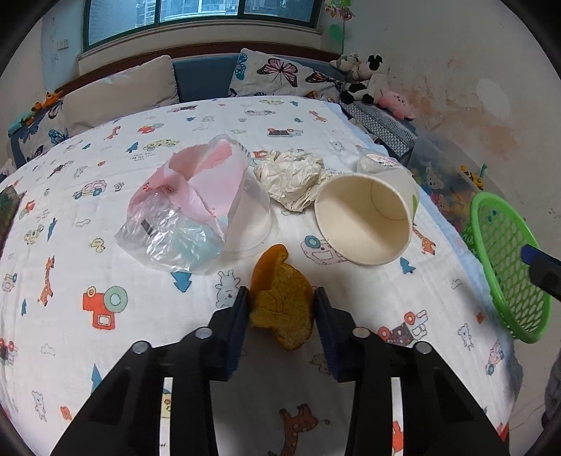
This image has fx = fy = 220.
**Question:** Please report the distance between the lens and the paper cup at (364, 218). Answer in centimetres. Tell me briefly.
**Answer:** 17.7 cm.

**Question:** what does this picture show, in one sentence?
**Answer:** it shows a robot gripper at a crumpled orange-brown item on a cartoon-print cloth, with cups and crumpled scraps around it.

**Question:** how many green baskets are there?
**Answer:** just one

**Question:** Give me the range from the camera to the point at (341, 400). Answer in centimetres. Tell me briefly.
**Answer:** I'd say 9.9 cm.

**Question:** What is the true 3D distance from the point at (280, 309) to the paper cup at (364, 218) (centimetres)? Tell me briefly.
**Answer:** Roughly 11.4 cm.

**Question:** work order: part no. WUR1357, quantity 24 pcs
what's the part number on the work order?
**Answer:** WUR1357

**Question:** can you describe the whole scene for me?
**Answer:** a black gripper is reaching over a white cloth covered in colorful cartoon prints, with a crumpled orange-brown item between its fingers. nearby are some crumpled pink and clear material, a wadded white piece and white cups lying on their sides. there are cushions and a window in the background, plus some soft toys and a green basket off to the right.

